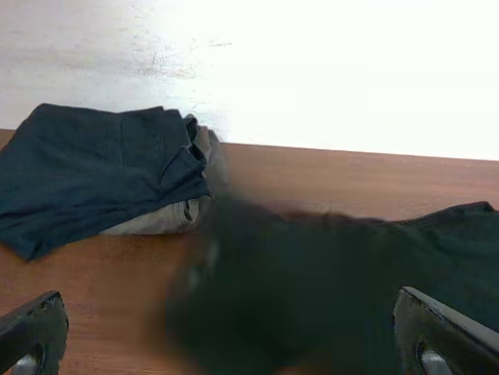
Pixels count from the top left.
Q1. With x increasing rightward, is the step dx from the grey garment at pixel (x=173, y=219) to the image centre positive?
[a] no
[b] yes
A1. b

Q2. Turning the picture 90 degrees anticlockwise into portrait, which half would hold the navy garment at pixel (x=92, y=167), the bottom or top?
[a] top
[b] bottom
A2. b

